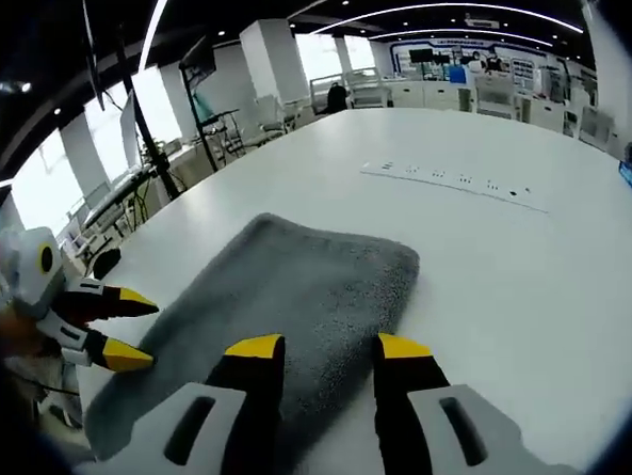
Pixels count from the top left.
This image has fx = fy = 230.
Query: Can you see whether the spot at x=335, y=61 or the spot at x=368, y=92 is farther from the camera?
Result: The spot at x=335, y=61
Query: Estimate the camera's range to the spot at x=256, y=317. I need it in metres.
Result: Around 0.155 metres
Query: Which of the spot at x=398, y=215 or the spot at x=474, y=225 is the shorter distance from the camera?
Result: The spot at x=474, y=225
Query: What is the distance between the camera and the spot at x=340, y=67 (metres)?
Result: Around 4.620 metres
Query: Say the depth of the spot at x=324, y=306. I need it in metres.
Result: Around 0.145 metres
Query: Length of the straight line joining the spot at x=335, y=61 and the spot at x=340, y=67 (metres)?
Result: Around 0.239 metres
